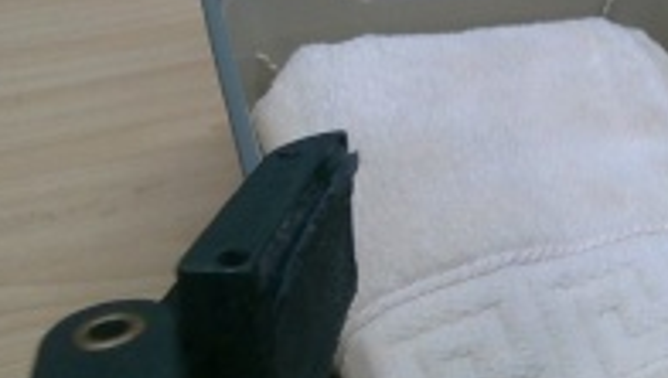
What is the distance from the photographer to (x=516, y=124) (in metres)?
0.238

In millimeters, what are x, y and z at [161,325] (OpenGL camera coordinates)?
(-15, -12, -71)

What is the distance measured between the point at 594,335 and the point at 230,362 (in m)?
0.138

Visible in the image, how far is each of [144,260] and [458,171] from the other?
0.416ft

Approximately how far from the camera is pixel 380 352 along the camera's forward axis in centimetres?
19.1

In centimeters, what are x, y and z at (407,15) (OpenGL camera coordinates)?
(3.2, 7.4, -31.2)

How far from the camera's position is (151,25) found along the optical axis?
383 mm

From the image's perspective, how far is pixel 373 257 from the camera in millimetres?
207

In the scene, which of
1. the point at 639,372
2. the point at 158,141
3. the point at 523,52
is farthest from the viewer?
the point at 158,141

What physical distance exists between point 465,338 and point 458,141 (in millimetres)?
69

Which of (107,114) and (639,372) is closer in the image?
(639,372)

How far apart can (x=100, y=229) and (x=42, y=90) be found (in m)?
0.090

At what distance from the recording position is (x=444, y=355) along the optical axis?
0.616 feet

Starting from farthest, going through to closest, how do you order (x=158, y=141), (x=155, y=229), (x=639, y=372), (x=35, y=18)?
(x=35, y=18)
(x=158, y=141)
(x=155, y=229)
(x=639, y=372)

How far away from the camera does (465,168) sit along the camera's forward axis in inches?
8.87

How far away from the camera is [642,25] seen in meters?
0.309

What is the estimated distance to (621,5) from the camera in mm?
315

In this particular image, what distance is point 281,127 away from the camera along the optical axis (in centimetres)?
24.3

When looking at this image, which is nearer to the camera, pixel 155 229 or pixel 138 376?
pixel 138 376

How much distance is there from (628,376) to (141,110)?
0.788ft

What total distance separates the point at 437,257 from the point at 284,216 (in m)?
0.129

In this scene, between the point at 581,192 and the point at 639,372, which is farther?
the point at 581,192

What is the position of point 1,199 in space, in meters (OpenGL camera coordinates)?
(-0.124, -0.003, -0.313)
